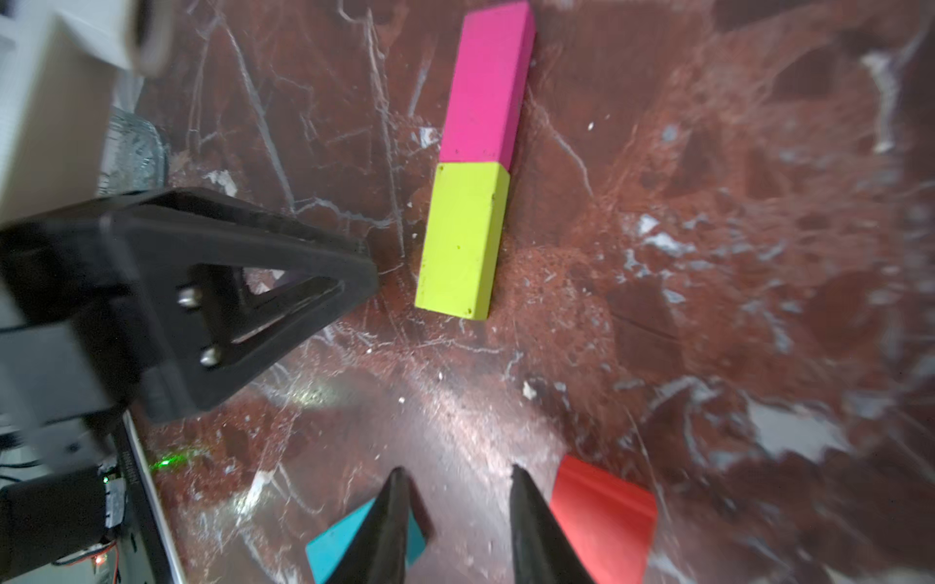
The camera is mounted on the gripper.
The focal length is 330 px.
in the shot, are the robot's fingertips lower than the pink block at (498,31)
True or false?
true
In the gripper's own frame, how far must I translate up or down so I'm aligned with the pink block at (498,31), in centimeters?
up: 11.7
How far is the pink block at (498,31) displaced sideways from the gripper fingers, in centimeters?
right: 1.5
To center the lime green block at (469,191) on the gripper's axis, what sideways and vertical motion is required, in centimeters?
right: 0.4; up: 6.3
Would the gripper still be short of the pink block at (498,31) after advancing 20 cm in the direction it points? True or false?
false
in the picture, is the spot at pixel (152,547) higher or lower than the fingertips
lower
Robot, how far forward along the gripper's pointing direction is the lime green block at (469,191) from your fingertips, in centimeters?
7.6
